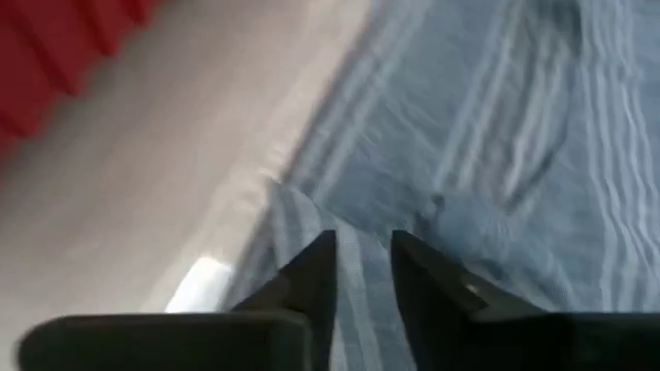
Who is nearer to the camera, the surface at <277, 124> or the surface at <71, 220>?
the surface at <71, 220>
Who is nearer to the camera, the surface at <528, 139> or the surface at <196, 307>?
the surface at <196, 307>
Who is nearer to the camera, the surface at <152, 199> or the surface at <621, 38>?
the surface at <152, 199>
